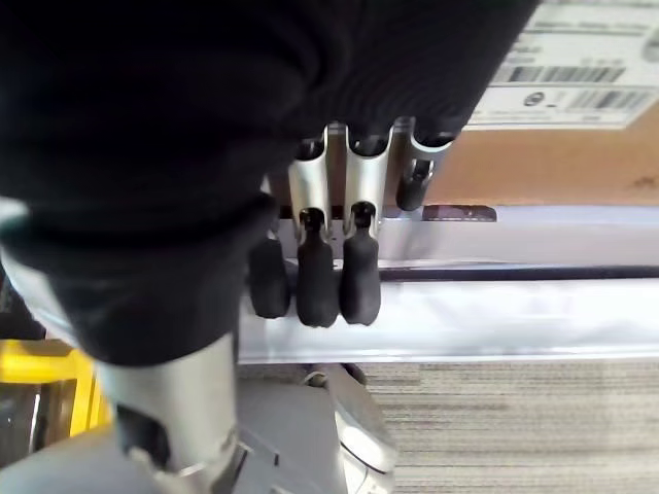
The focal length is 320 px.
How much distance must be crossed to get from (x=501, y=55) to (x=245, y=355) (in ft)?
0.387

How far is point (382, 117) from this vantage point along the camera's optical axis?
0.083 meters

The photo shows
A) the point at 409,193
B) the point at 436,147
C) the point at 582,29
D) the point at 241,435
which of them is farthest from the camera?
the point at 241,435

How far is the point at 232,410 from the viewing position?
0.256 feet

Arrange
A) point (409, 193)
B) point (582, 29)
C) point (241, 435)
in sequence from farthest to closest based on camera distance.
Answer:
1. point (241, 435)
2. point (409, 193)
3. point (582, 29)

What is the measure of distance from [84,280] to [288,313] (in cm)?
7.6

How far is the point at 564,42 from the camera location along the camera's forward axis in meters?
0.077

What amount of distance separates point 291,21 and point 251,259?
0.067 meters

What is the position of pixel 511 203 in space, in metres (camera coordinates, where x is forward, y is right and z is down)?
(0.144, 0.087, -0.026)

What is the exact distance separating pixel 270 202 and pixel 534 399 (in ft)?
2.240

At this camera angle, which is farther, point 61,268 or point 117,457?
point 117,457

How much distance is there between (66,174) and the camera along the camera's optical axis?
49mm

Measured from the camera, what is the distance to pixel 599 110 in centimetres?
9.6

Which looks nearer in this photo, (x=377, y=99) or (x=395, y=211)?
(x=377, y=99)

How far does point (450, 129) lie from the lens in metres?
0.091

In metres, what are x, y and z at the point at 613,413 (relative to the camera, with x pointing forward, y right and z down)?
(0.552, 0.514, 0.258)

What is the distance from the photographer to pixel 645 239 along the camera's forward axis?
0.440ft

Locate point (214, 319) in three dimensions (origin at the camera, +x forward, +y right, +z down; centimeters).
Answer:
(6.3, -1.9, 1.1)

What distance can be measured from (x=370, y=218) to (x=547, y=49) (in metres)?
0.062

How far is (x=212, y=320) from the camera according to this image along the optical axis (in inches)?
2.46

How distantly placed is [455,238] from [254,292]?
90 mm

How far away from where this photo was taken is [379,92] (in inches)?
2.89
